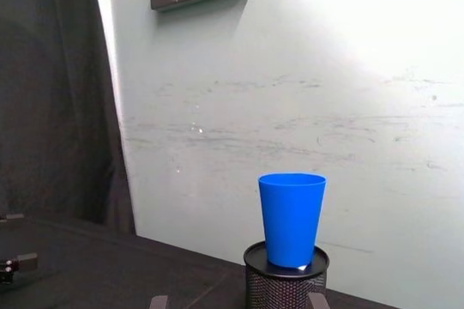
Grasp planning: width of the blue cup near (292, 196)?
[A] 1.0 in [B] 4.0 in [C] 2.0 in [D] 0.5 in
C
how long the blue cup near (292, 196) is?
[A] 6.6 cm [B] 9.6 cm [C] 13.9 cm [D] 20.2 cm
B
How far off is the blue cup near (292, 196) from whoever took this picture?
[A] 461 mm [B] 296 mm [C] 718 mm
B
